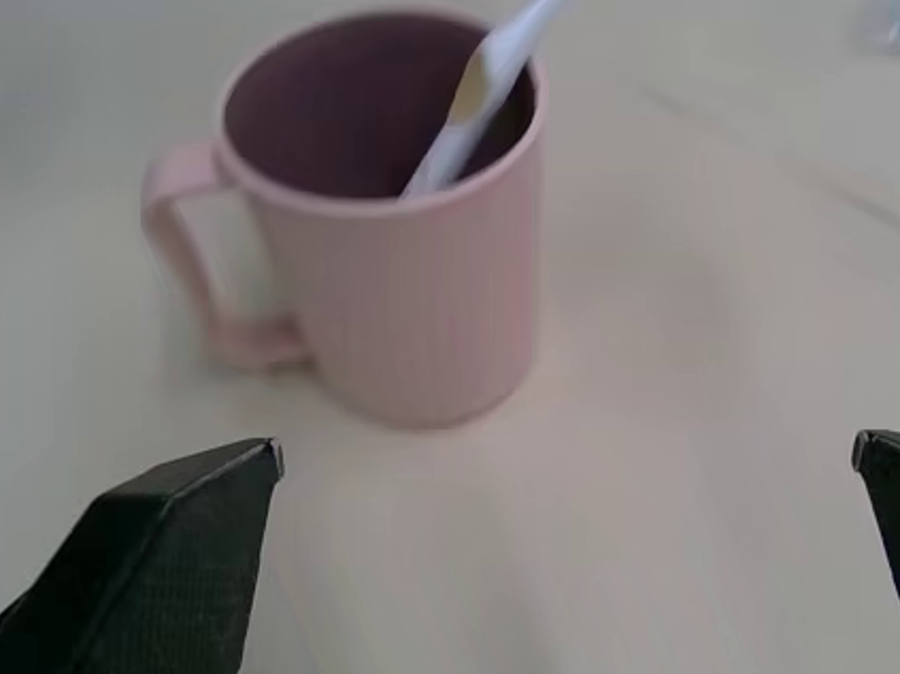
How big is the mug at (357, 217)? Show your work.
True size ≈ 10.1 cm
Opposite edges: (142, 211), (536, 223)
Size in the image = √((536 − 142)² + (223 − 211)²) = 394 px
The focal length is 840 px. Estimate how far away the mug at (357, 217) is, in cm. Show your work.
Distance from the camera = focal length × true size / size in the image = 840 × 10.1 / 394 = 21.5 cm
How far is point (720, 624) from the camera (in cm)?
22.7
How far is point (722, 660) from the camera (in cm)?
22.2
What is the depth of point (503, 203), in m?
0.205
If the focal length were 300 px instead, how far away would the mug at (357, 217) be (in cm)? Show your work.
Distance from the camera = focal length × true size / size in the image = 300 × 10.1 / 394 = 7.7 cm
